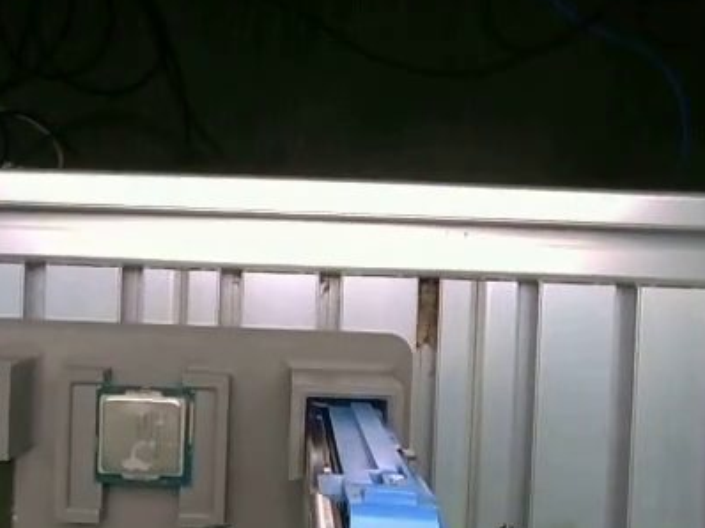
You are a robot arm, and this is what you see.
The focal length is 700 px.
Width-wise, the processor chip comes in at 3.5 centimetres.
